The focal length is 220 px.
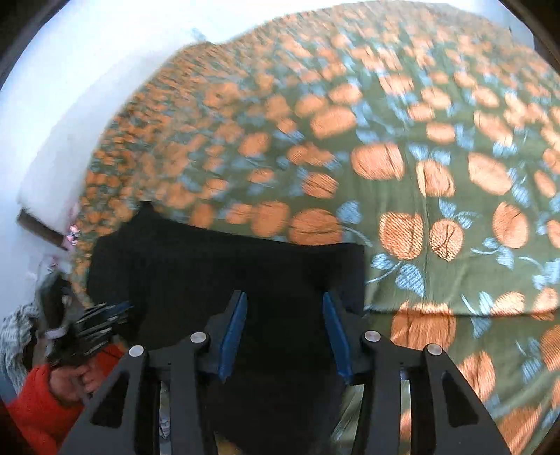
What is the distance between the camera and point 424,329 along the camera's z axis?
4.15 inches

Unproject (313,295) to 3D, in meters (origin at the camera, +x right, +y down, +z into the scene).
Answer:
(0.019, 0.035, 0.134)

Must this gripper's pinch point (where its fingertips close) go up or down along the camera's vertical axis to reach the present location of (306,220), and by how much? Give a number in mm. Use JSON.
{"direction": "up", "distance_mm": 53}

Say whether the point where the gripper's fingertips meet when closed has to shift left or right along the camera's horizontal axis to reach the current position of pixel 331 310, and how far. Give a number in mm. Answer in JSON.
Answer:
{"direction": "right", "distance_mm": 21}

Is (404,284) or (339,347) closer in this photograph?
(339,347)

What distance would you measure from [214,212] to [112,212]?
0.527m

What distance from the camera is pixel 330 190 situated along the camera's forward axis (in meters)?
0.179

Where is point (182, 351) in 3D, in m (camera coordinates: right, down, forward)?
(-0.036, 0.040, 0.064)

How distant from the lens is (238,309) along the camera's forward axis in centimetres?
9.4

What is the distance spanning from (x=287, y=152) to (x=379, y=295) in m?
0.190

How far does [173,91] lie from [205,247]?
1.057 m

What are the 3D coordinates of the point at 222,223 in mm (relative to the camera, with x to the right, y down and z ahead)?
(-66, -19, 230)

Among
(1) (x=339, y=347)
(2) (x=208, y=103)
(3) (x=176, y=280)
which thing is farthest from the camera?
(2) (x=208, y=103)

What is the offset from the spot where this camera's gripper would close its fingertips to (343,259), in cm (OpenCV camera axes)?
(3.8, -2.4, 0.5)

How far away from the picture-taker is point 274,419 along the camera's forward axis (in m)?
0.101

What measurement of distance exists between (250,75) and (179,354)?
616mm

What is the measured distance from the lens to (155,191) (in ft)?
1.285

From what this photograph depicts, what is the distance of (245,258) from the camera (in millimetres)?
169

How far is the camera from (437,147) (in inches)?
5.78

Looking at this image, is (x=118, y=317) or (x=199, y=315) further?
(x=118, y=317)

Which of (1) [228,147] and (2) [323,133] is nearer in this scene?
(2) [323,133]

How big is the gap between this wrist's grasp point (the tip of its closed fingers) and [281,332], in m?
0.023

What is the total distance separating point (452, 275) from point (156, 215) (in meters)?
0.351

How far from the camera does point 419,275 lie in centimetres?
12.0

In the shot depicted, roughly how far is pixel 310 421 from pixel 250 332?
0.246ft

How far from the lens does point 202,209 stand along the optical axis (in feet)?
0.859

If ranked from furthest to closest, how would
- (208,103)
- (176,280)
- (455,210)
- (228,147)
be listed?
(208,103) → (228,147) → (176,280) → (455,210)
